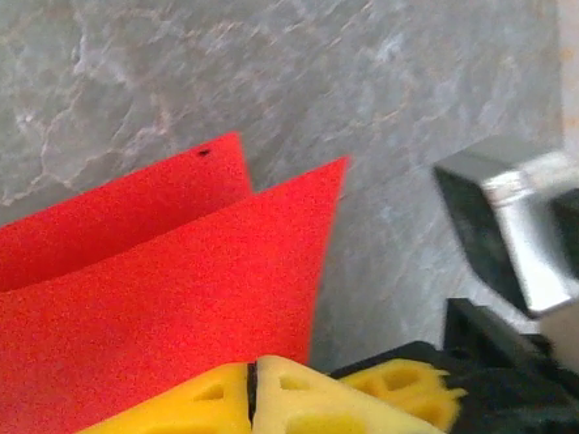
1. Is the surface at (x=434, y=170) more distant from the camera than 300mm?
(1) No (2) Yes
(1)
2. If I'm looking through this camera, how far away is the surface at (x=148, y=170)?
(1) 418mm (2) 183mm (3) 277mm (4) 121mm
(4)
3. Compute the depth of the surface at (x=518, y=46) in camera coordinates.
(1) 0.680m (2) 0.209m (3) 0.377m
(3)
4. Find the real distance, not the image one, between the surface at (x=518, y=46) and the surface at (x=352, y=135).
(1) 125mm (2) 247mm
(2)
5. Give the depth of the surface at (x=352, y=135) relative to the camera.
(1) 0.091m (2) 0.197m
(2)
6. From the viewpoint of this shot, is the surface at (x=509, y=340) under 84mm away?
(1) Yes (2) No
(2)
